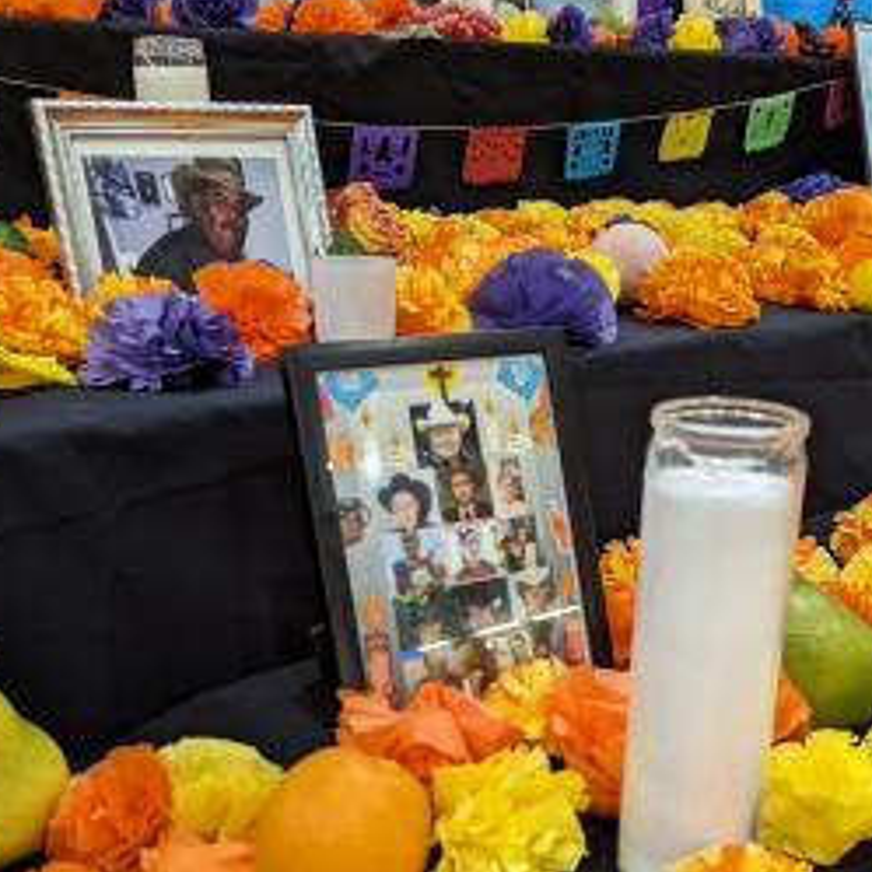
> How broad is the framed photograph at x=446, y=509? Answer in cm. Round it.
Maybe 17 cm.
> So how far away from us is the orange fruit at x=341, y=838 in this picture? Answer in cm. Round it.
Its depth is about 64 cm.
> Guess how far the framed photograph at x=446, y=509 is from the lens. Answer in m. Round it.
About 0.80 m from the camera.
